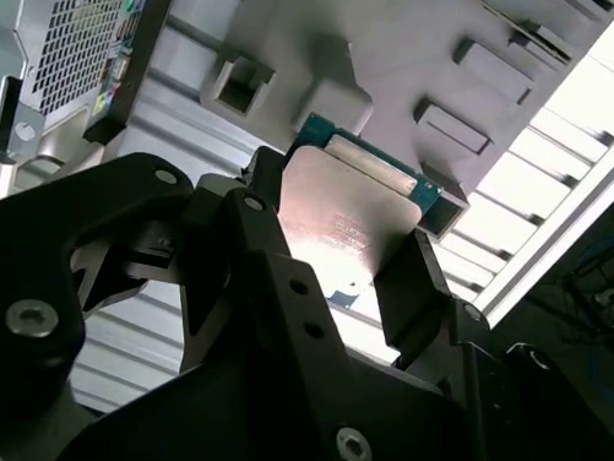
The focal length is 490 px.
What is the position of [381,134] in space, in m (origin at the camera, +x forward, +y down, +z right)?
(0.363, -0.071, 0.056)

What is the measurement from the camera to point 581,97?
352 mm

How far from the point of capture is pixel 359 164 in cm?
14.0

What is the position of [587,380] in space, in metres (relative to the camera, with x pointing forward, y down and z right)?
(1.603, 0.502, 0.938)

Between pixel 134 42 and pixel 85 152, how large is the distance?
82 mm

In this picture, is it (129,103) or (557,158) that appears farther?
(557,158)

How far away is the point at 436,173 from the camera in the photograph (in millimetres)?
371

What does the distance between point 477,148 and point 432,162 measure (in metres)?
0.035

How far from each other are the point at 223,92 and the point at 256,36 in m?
0.048

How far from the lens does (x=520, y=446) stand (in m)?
0.078

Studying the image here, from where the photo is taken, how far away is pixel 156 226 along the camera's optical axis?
0.104 meters

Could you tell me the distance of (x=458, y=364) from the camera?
0.097 meters

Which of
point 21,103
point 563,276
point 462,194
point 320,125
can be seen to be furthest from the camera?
point 563,276

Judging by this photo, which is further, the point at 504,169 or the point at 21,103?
the point at 504,169

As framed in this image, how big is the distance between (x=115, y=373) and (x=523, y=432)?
497mm

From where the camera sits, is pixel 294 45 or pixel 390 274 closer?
pixel 390 274

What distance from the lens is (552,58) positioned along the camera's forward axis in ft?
1.021

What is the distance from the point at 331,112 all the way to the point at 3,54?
0.138 m

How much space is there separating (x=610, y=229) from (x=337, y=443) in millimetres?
1520

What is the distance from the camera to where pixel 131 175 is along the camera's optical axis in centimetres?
10.1

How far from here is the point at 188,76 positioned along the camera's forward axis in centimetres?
35.3

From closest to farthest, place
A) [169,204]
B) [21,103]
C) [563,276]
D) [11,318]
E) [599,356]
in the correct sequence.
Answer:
[11,318] < [169,204] < [21,103] < [563,276] < [599,356]

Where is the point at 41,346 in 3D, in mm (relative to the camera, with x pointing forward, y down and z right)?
(60, 15, -34)
